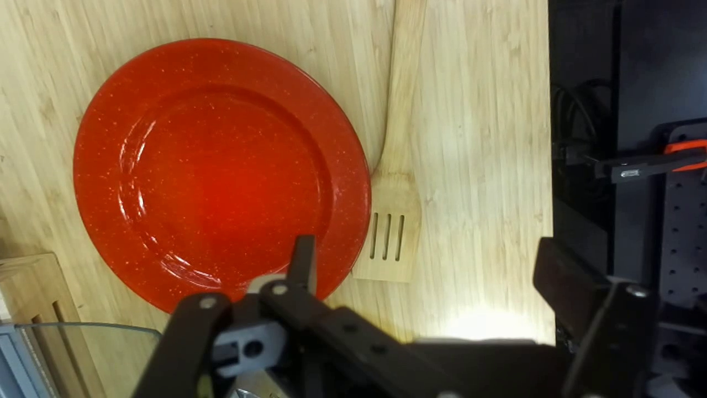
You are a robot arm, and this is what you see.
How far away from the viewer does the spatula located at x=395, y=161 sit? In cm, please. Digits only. 35.1
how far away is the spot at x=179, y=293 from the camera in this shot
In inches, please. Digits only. 15.2
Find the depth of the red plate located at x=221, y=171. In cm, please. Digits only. 36.6
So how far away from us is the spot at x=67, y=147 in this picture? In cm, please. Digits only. 36.9
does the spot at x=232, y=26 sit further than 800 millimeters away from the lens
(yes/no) no
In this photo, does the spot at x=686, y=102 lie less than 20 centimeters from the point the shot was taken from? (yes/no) no
